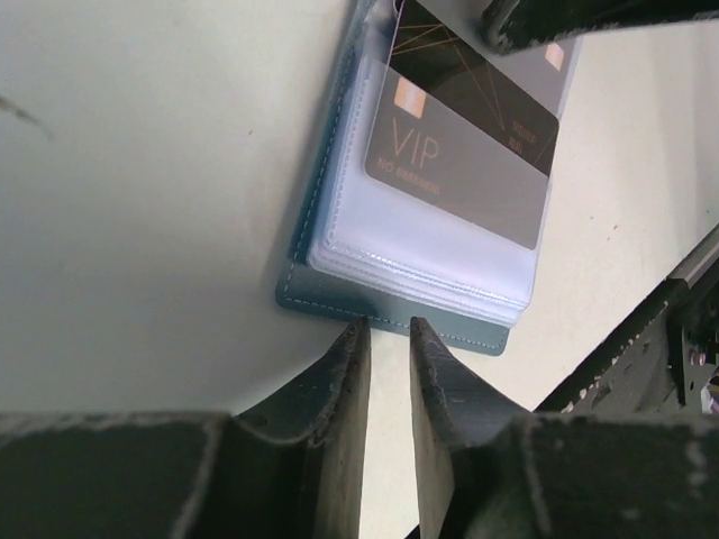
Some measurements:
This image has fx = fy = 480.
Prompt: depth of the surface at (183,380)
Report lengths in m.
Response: 0.124 metres

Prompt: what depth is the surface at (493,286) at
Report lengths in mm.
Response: 169 millimetres

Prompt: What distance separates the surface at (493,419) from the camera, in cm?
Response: 7.2 centimetres

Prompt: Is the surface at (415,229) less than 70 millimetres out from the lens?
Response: No

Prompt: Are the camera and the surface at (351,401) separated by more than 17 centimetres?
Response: No

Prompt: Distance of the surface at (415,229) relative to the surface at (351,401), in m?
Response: 0.069 metres

